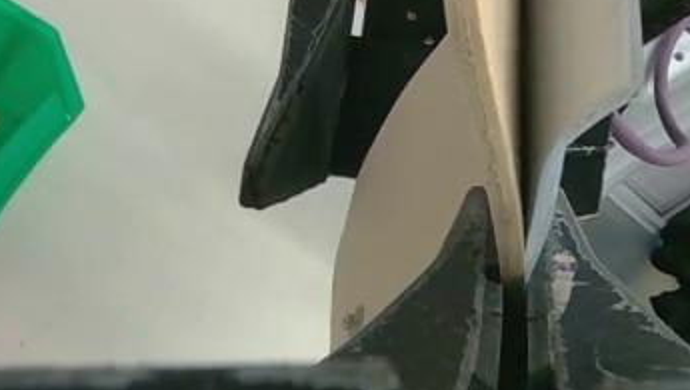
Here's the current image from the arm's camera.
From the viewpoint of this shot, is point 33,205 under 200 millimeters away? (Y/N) N
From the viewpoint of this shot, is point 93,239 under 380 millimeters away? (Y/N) N
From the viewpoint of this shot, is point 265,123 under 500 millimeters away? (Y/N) Y
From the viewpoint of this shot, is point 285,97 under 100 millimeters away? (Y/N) N
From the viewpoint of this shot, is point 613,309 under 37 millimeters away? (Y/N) N
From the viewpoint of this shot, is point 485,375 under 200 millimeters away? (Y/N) Y
